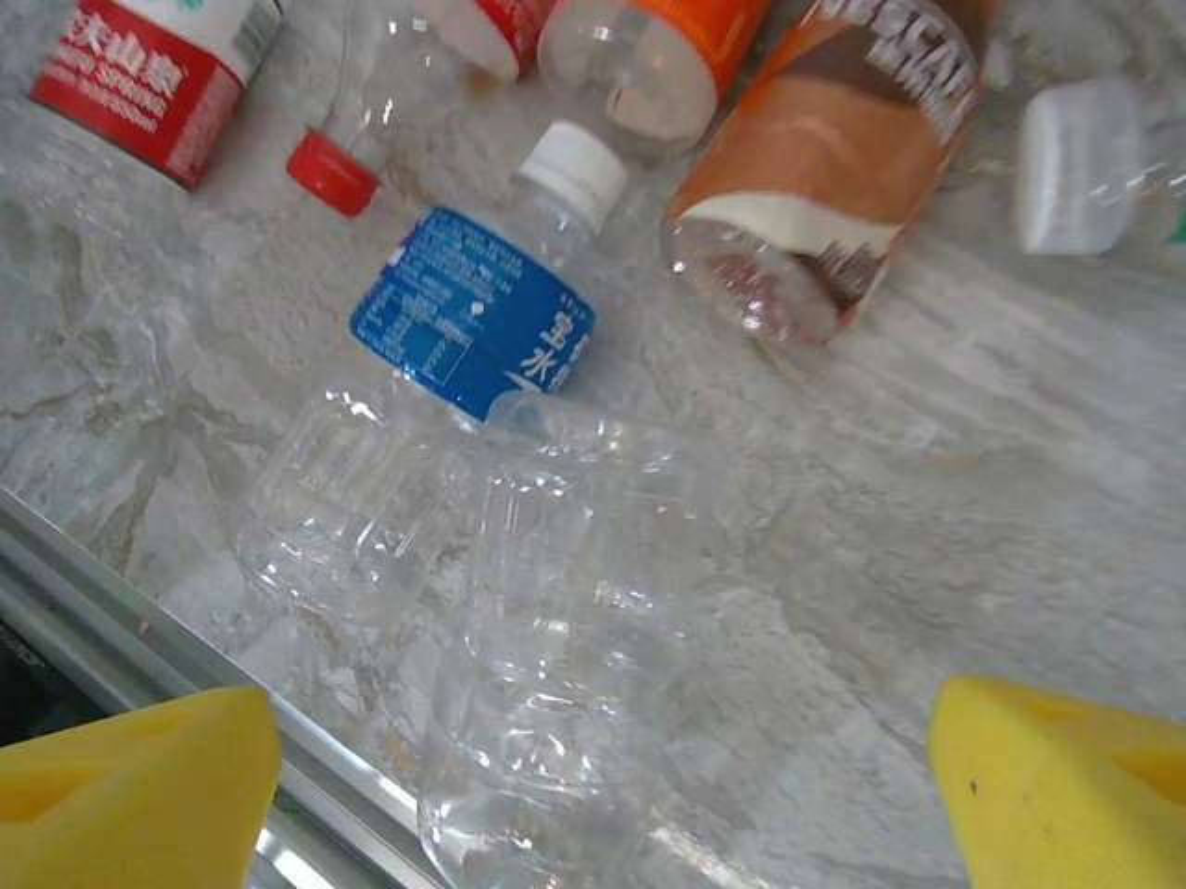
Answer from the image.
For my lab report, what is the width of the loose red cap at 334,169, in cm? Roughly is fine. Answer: roughly 2 cm
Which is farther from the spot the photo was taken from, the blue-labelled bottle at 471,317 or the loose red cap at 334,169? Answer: the loose red cap
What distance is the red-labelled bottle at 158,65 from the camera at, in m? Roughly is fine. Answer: roughly 0.28 m
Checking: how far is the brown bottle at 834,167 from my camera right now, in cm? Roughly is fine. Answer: roughly 17 cm
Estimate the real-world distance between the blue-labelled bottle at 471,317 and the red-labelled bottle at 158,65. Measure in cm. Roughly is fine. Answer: roughly 20 cm
